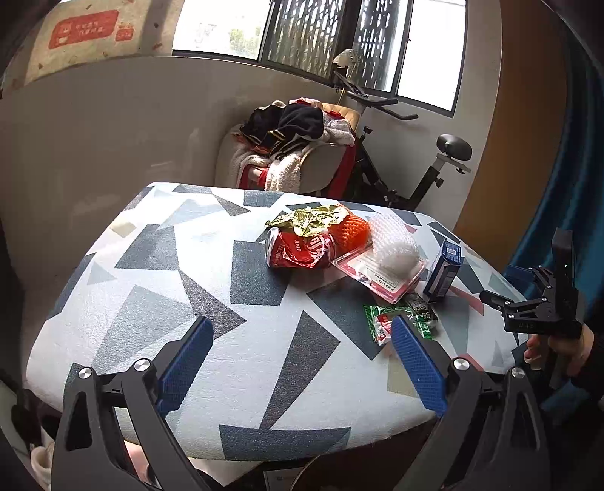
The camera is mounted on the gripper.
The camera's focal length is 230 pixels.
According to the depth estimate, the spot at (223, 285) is two hundred ninety-eight millimetres from the camera.
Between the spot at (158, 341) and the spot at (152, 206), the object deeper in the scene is the spot at (152, 206).
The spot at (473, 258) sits five hundred twenty-six millimetres from the camera.
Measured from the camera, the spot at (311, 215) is four hundred fourteen millimetres away.
